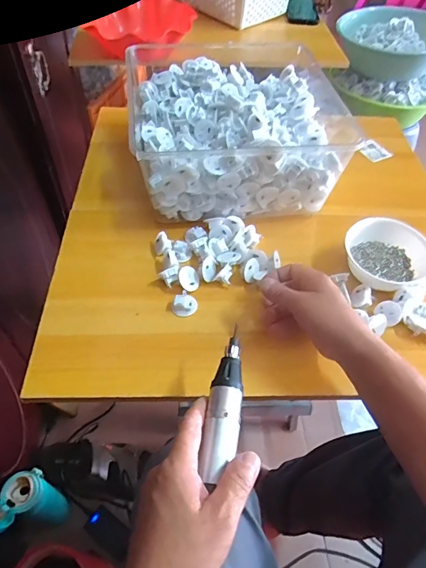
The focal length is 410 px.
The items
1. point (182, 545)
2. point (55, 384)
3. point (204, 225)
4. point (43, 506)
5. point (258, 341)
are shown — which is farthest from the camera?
point (43, 506)

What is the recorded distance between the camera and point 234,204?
58.5cm

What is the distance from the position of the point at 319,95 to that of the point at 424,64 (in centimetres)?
57.2

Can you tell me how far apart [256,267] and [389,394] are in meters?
0.236

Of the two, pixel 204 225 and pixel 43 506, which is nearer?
pixel 204 225

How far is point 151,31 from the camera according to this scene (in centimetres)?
85.2

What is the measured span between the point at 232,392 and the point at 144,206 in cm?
35.5

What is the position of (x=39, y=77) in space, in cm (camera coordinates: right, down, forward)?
(-31.3, -37.2, 73.2)

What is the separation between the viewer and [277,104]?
2.044 ft

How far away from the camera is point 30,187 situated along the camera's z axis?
2.584 feet

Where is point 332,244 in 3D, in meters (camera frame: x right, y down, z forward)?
(0.183, -0.060, 0.623)

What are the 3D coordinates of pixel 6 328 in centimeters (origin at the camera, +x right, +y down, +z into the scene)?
(-36.1, 7.7, 71.1)

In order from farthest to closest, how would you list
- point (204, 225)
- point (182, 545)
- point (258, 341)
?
point (204, 225) > point (258, 341) > point (182, 545)

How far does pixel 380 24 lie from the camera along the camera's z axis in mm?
1006

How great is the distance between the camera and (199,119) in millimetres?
594

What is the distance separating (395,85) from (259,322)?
849 mm

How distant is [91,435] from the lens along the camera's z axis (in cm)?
88.5

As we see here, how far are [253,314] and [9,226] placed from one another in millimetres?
486

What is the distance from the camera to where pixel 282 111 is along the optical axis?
2.050 ft

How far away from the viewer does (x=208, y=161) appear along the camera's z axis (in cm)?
52.3

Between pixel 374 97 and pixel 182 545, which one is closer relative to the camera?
pixel 182 545

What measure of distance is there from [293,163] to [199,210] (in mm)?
143

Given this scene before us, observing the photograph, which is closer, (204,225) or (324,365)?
(324,365)
